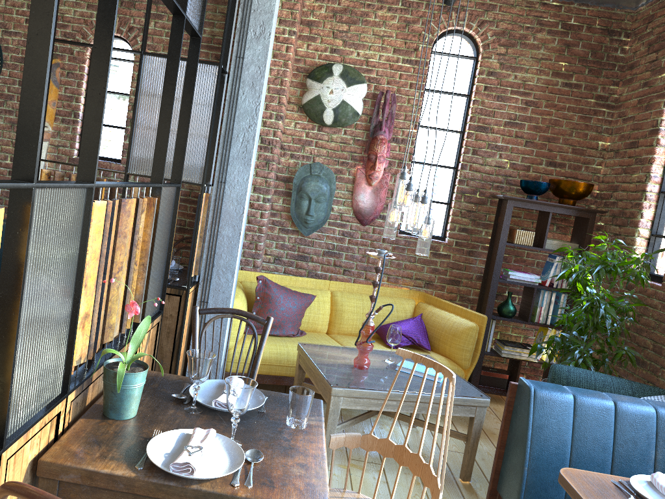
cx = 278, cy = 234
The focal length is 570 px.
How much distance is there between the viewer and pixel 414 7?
4.73 m

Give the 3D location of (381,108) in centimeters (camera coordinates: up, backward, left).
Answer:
(106, -482, -87)

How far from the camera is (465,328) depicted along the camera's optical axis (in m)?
4.25

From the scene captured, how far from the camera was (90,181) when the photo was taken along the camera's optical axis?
156 centimetres

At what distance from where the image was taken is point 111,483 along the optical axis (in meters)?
1.44

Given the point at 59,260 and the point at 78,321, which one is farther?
the point at 78,321

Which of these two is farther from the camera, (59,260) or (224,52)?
(224,52)

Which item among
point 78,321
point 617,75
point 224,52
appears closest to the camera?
point 78,321

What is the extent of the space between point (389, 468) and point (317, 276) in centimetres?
199

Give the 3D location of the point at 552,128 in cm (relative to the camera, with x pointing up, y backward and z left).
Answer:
(88, -476, -228)

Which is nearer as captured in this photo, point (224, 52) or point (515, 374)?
point (224, 52)

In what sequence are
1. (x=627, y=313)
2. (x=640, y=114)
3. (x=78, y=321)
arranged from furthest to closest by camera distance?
(x=640, y=114), (x=627, y=313), (x=78, y=321)

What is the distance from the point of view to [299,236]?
4958 millimetres

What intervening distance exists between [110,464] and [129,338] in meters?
0.76

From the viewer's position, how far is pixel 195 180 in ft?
10.5

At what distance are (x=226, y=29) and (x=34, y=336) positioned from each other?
7.33ft

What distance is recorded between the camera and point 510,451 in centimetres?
250

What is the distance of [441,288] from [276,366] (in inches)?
70.6

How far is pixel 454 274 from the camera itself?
193 inches

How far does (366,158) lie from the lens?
4808 mm

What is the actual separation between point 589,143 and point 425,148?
4.38ft

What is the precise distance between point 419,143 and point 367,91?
2.09ft

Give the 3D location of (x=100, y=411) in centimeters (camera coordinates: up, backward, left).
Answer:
(-55, -177, 55)
